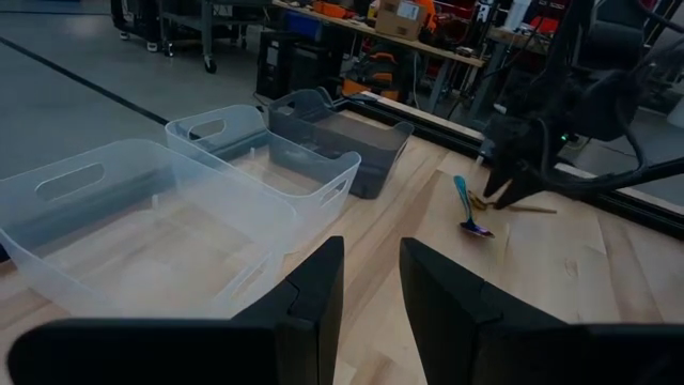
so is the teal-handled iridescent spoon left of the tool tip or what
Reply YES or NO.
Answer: NO
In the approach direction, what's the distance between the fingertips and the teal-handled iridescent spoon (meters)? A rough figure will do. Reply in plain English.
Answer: Estimated 0.33 metres.
